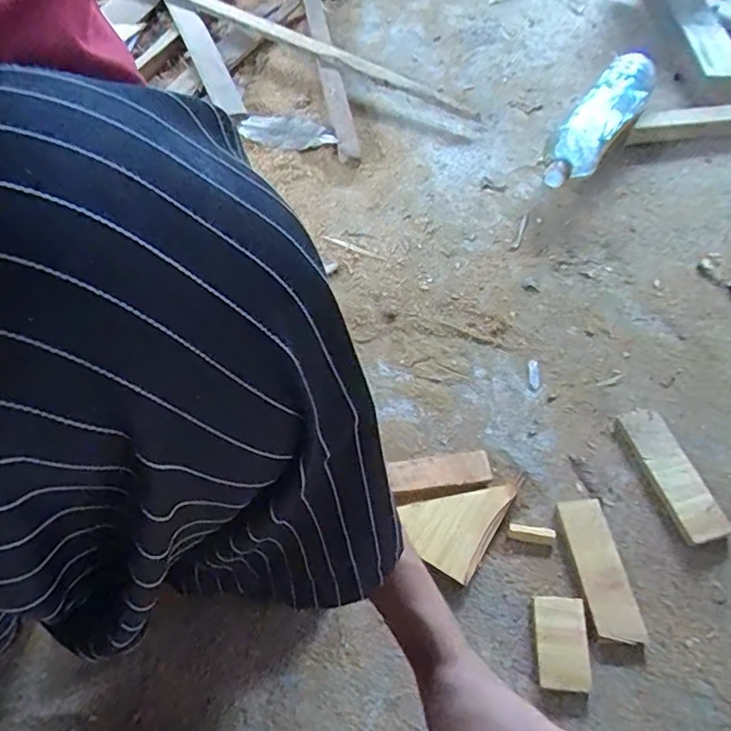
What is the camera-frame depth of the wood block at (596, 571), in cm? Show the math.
Opposite edges: (574, 500), (627, 644)
Real size across the line of sight ≈ 13.8 cm
Apparent size = √((627 - 574)² + (644 - 500)²) = 153 px
Focal length ≈ 560 px
Depth = focal length × real size / apparent size = 560 × 13.8 / 153 = 50.5 cm
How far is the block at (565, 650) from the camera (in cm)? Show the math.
Opposite edges: (556, 596), (565, 692)
Real size across the line of sight ≈ 8.0 cm
Apparent size = √((565 - 556)² + (692 - 596)²) = 96 px
Depth = focal length × real size / apparent size = 560 × 8.0 / 96 = 46.7 cm
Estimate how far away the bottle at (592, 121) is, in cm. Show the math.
Opposite edges: (649, 58), (547, 186)
Real size across the line of sight ≈ 24.1 cm
Apparent size = √((649 - 547)² + (186 - 58)²) = 164 px
Depth = focal length × real size / apparent size = 560 × 24.1 / 164 = 82.3 cm
